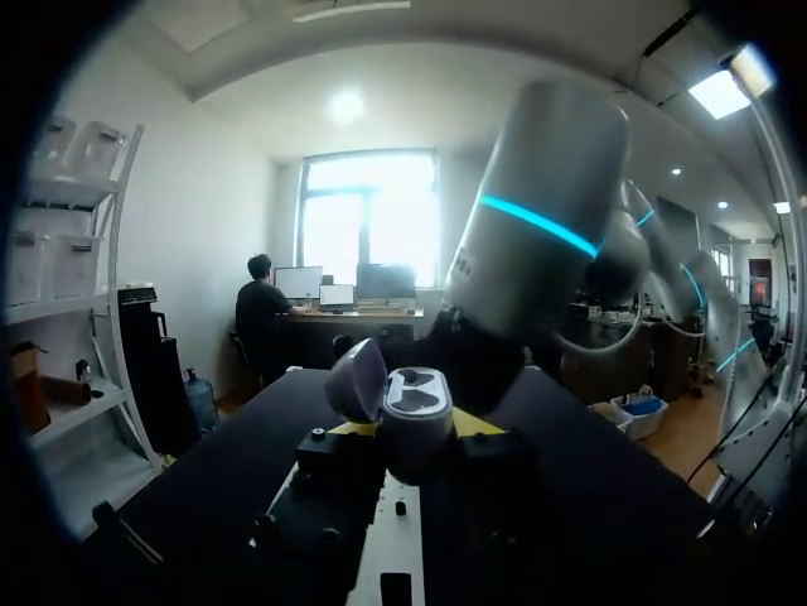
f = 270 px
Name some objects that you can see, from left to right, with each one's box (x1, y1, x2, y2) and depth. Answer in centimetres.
1. blue water jug: [184, 369, 218, 436], 120.9 cm
2. computer monitor: [274, 266, 323, 299], 265.9 cm
3. computer monitor: [319, 284, 356, 311], 251.5 cm
4. computer monitor: [356, 264, 416, 300], 256.5 cm
5. white plastic basket: [589, 401, 633, 433], 111.3 cm

